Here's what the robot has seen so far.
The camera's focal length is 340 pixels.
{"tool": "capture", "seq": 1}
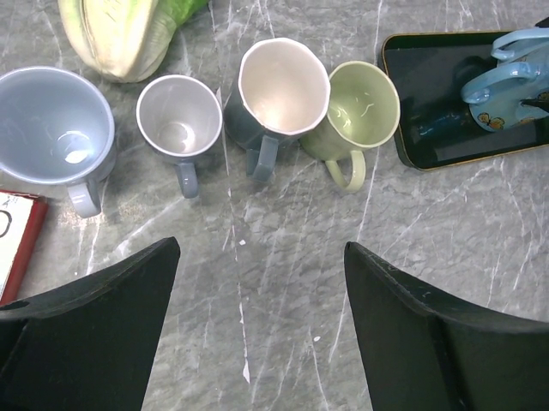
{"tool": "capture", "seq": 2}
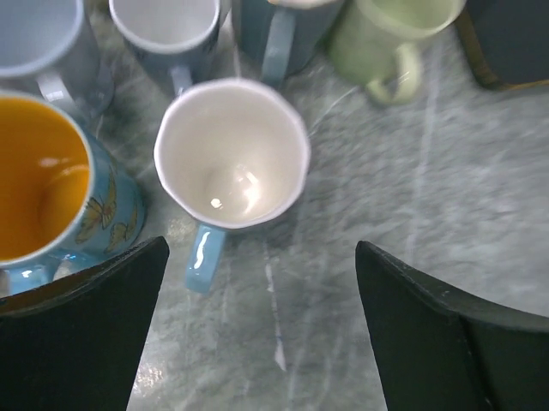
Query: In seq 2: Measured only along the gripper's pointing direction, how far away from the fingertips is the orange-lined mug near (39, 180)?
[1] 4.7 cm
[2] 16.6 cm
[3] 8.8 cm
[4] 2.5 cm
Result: 3
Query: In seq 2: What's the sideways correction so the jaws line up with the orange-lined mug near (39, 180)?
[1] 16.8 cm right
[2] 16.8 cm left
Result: 2
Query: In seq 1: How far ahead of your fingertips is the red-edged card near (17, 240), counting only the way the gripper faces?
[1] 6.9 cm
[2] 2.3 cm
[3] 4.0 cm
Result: 1
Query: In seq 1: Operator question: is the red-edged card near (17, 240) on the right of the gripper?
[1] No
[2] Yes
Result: 1
